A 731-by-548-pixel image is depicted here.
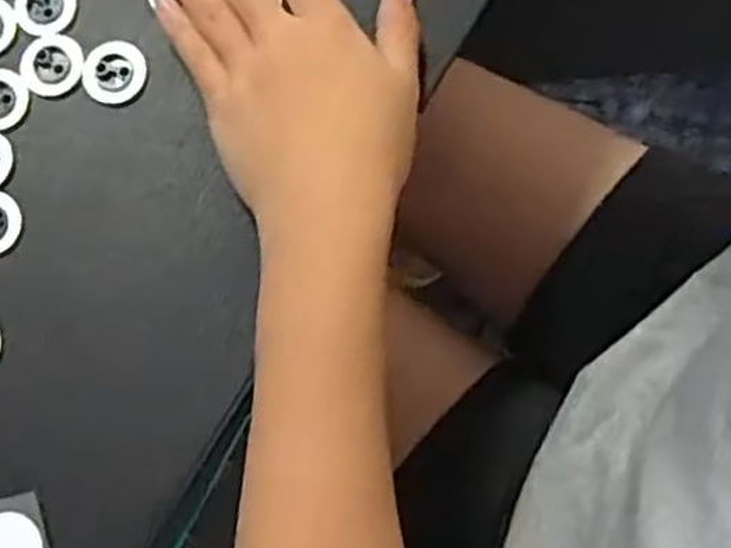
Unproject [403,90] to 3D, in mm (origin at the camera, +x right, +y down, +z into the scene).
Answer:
(13, -72, 358)

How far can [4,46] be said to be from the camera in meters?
0.386

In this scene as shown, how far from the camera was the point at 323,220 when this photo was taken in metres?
0.342

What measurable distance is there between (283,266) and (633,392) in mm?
228

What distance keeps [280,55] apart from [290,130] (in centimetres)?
3.3

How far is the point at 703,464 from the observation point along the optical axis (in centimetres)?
33.3

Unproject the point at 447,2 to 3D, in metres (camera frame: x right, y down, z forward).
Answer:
(0.034, -0.121, 0.412)

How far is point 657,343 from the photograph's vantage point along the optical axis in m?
0.487

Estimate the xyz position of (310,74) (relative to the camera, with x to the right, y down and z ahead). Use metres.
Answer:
(-0.023, -0.077, 0.348)

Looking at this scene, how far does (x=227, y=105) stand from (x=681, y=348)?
10.42 inches

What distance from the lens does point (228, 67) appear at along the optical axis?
14.62 inches

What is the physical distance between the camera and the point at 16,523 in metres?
0.343

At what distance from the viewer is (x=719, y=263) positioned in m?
0.485

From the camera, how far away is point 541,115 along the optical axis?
2.007 ft

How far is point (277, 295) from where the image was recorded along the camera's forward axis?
13.66 inches
